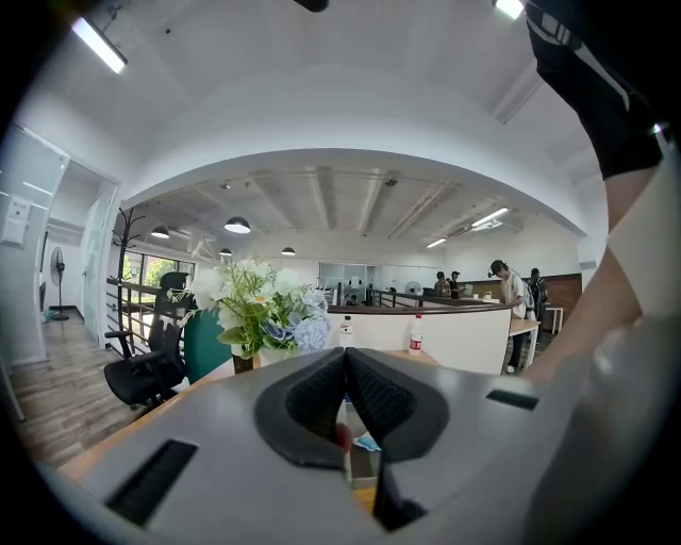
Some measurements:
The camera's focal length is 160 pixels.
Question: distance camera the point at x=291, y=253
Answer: I'd estimate 5635 mm.

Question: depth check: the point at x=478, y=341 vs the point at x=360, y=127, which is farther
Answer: Looks like the point at x=360, y=127.

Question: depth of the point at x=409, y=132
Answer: Estimated at 1039 mm.

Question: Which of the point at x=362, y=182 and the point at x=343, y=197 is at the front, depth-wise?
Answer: The point at x=362, y=182 is nearer.

